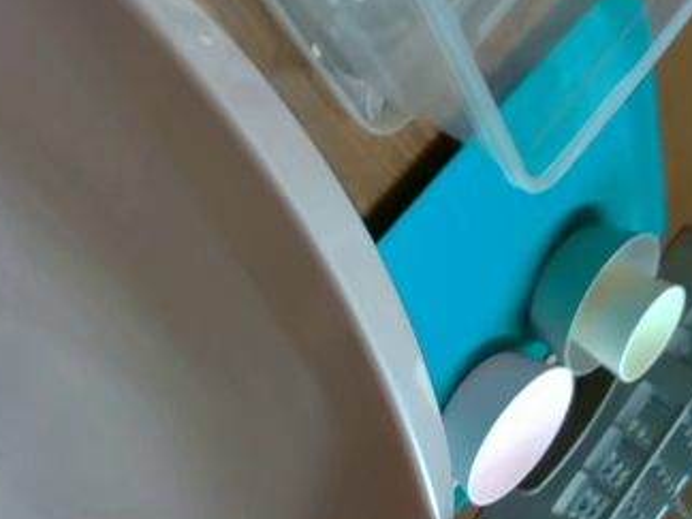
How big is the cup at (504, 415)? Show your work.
Physical span ≈ 9.7 cm
Opposite edges: (461, 483), (537, 364)
Span in pixels = √((537 − 461)² + (483 − 364)²) = 141 px
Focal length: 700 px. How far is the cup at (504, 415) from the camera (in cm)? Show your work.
Depth = focal length × physical span ÷ span in pixels = 700 × 9.7 ÷ 141 = 48.2 cm
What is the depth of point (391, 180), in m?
0.36
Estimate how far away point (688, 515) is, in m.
1.05
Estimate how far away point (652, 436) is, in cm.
66.0
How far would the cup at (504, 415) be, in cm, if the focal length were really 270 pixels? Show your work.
Depth = focal length × physical span ÷ span in pixels = 270 × 9.7 ÷ 141 = 18.6 cm
